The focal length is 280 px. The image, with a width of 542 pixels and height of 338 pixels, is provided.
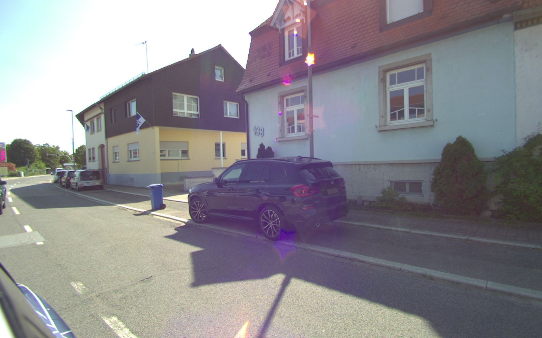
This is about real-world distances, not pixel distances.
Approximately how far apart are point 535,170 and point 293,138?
22.3 ft

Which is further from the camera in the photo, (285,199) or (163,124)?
(163,124)

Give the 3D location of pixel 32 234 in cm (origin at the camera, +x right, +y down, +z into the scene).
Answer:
(-583, 161, 702)

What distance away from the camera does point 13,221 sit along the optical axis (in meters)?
8.90

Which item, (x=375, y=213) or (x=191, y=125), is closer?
(x=375, y=213)

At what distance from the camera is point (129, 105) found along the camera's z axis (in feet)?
73.2

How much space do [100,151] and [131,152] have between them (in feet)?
26.7

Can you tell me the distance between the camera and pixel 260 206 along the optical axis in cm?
601

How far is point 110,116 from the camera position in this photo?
24.5 meters

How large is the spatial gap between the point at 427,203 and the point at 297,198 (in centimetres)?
462

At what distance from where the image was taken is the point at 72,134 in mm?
33687

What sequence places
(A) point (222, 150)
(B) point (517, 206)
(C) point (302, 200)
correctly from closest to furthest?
(C) point (302, 200) → (B) point (517, 206) → (A) point (222, 150)

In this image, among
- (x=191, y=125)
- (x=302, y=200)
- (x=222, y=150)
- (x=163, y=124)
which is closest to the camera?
(x=302, y=200)

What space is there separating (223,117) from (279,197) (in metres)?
18.4

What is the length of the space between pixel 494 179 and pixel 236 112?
19690 mm

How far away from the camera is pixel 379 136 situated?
8.63 meters

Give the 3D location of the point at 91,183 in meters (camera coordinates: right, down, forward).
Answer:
(-12.41, 1.05, 19.97)

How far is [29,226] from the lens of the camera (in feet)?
26.4

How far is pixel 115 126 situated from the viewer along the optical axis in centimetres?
2354

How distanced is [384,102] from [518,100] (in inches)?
119

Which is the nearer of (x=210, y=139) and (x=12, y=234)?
(x=12, y=234)

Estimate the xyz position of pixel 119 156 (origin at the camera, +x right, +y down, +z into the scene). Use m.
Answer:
(-12.19, -0.95, 23.37)

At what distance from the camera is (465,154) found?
21.6ft
